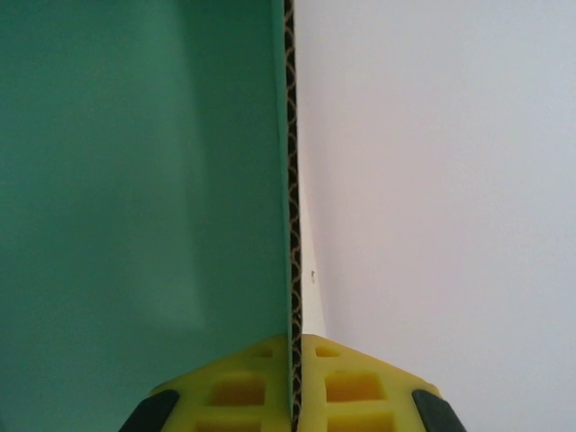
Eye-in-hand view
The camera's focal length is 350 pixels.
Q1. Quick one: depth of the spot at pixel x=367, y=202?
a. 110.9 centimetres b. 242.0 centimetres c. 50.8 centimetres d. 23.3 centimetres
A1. c

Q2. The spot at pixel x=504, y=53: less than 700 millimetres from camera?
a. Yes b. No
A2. a

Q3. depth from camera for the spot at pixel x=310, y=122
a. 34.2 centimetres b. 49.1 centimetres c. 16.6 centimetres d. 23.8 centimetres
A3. b

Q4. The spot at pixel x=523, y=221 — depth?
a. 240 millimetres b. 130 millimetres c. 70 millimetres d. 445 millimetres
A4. d

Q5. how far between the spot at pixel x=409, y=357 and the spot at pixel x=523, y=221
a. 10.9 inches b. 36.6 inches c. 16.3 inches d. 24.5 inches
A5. a

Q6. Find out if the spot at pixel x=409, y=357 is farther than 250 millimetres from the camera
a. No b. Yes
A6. b

